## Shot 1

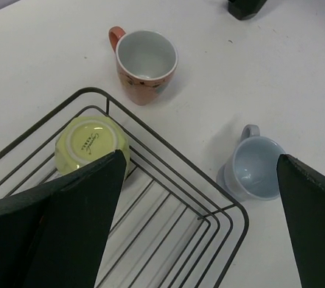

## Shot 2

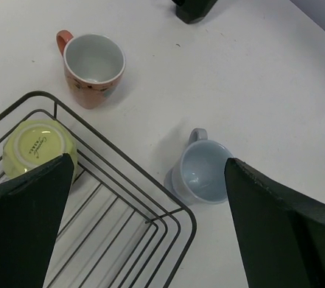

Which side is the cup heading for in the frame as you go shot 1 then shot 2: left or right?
Left.

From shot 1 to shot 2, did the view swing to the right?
Yes.

